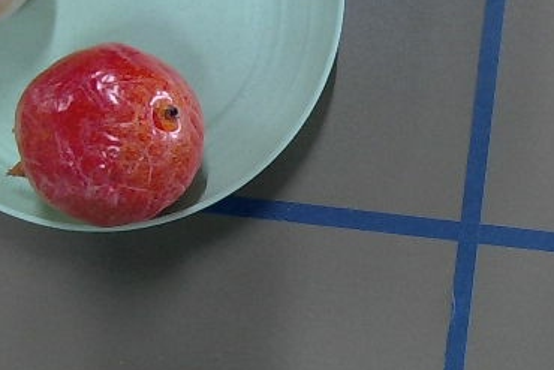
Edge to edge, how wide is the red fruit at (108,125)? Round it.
About 8 cm, judging by the image.
